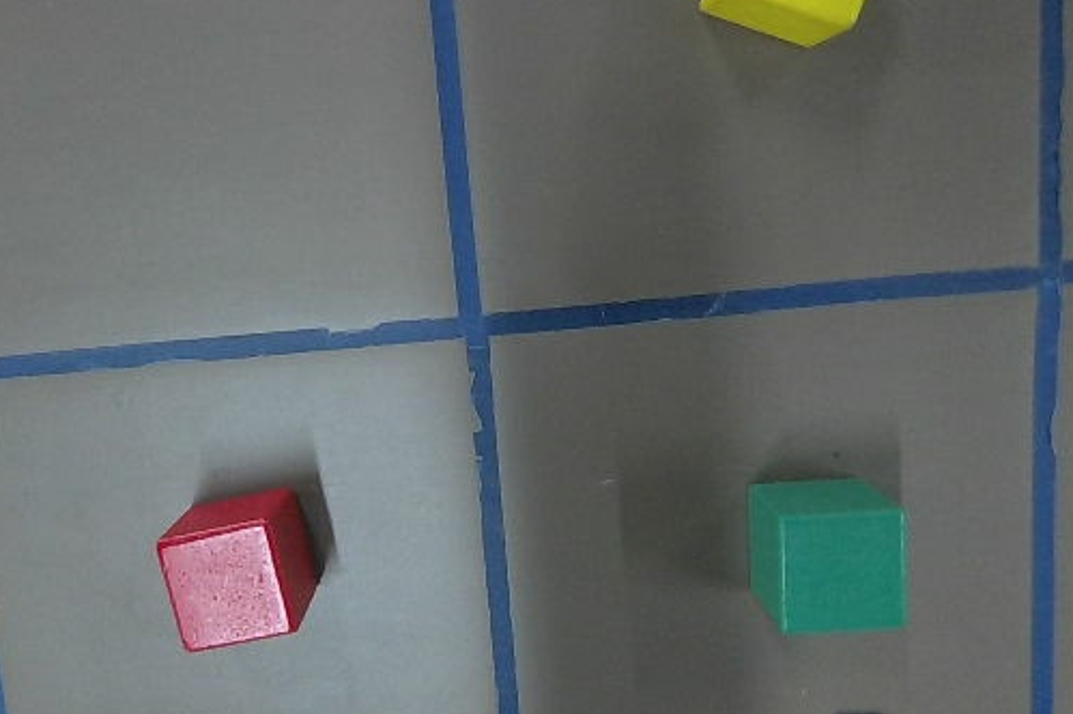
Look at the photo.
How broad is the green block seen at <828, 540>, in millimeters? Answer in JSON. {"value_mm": 61}
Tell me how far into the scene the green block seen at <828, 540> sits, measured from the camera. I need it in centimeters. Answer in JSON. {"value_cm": 38.9}
